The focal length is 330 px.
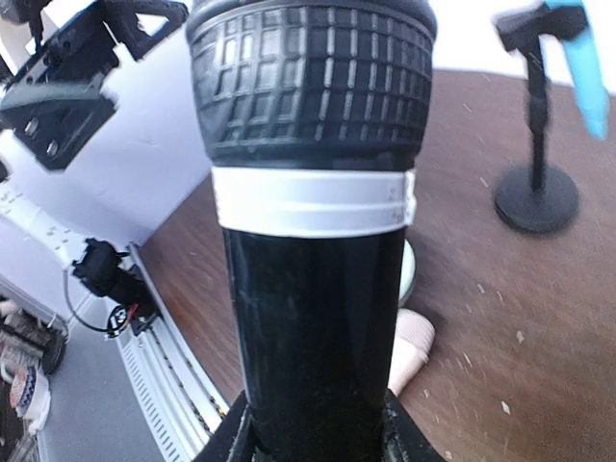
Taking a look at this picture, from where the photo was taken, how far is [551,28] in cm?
16.9

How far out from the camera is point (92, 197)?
64.2 cm

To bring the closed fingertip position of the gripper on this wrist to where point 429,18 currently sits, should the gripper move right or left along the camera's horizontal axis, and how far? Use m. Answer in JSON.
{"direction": "right", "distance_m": 0.022}

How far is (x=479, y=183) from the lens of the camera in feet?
1.254

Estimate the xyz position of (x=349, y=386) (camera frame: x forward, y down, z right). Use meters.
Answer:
(0.061, 0.032, 0.007)

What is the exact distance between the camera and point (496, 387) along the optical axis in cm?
23.7

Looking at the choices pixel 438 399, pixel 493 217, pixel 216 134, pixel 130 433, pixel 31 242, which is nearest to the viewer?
pixel 216 134

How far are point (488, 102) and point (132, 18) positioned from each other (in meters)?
0.518

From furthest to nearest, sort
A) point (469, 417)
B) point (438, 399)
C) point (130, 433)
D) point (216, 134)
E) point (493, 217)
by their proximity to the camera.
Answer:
1. point (130, 433)
2. point (493, 217)
3. point (438, 399)
4. point (469, 417)
5. point (216, 134)

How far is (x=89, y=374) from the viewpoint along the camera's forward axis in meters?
0.493

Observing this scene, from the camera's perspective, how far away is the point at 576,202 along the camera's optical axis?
0.927 feet

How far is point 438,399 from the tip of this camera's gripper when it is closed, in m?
0.224

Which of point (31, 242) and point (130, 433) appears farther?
point (31, 242)

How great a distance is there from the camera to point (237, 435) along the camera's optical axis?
2.53 inches

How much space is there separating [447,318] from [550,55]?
511mm

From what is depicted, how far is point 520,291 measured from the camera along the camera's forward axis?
0.279m

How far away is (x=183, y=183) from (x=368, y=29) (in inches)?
32.06

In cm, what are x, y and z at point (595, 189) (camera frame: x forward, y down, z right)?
(29.0, -4.8, 34.2)

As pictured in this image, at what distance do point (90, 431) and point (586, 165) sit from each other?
0.863 m

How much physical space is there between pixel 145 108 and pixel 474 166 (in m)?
0.689

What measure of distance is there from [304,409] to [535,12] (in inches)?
11.38

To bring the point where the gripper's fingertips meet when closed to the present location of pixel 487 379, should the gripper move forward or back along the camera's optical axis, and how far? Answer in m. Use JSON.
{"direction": "forward", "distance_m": 0.154}

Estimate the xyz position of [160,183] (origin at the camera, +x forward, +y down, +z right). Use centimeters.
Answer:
(74.2, -11.2, -37.6)

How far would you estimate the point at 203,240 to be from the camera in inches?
22.91

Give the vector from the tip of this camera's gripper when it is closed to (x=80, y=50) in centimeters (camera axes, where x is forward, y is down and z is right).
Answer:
(7.8, -18.4, -17.0)

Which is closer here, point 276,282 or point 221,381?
point 276,282

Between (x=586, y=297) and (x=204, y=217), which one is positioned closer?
(x=586, y=297)
